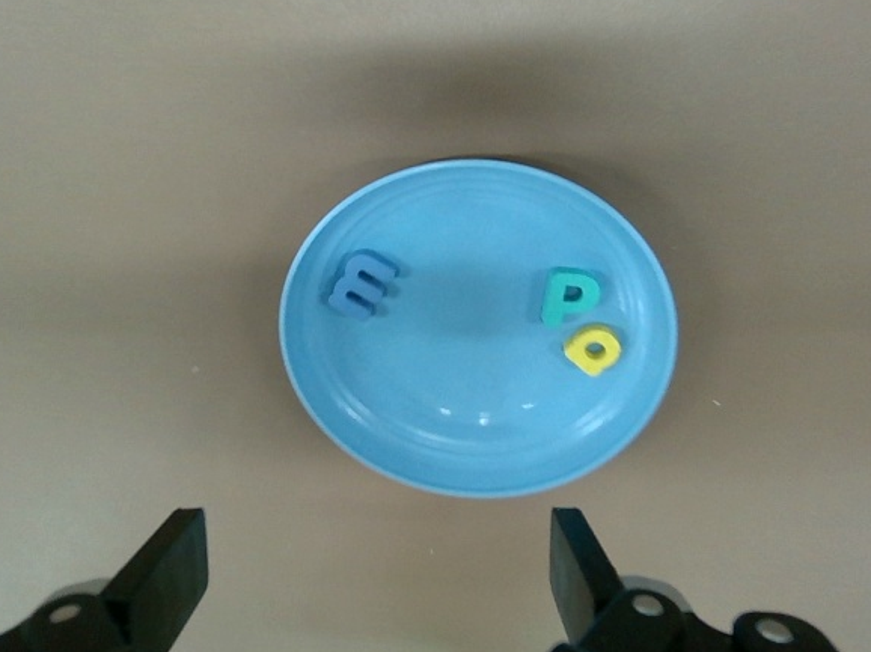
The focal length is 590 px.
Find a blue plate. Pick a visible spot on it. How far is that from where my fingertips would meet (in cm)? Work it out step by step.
Where the fingertips would meet: at (380, 520), depth ≈ 16.4 cm
Blue plate: at (448, 390), depth ≈ 32.9 cm
Ahead = object depth − fingertip depth = 32.9 − 16.4 = 16.5 cm
Right of the fingertips ≈ 2.8 cm
Down from the fingertips ≈ -1.1 cm
Distance = √(ahead² + right² + down²) = √(16.5² + 2.8² + (-1.1)²) = 16.8 cm
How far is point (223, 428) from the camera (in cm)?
37.1
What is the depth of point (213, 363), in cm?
34.9
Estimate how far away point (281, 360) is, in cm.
34.2
